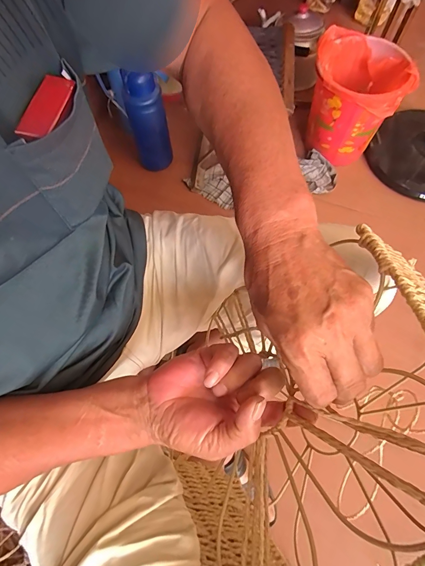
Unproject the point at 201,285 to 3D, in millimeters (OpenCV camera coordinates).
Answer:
(-15, 4, 438)

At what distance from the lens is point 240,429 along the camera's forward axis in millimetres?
273

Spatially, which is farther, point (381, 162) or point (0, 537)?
point (381, 162)

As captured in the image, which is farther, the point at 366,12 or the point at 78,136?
the point at 366,12

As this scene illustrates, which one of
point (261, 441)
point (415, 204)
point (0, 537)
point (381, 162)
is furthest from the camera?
point (381, 162)

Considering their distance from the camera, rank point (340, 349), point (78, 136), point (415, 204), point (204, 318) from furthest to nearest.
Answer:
point (415, 204) > point (204, 318) > point (78, 136) > point (340, 349)

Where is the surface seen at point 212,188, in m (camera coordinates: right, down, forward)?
(0.001, -0.291, 1.010)

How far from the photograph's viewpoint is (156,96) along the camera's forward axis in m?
0.84

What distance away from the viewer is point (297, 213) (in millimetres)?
253

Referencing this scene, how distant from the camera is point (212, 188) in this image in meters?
1.01

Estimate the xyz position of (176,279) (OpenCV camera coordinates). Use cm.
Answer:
(-4.8, -0.4, 44.5)

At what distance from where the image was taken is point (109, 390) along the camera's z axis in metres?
0.32

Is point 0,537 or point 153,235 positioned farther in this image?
point 0,537

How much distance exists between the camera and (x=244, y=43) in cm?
29.9

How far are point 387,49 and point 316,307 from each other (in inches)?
38.40

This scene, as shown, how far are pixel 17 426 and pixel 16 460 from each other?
1.09 inches

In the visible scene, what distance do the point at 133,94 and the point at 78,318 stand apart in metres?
0.69

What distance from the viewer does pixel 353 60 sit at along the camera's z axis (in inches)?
35.65

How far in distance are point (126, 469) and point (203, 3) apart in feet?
1.52

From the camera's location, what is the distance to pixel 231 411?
317mm

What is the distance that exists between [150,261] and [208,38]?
0.26 metres

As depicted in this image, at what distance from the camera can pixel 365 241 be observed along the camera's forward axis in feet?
0.99

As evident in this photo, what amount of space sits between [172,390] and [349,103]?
84.6 centimetres
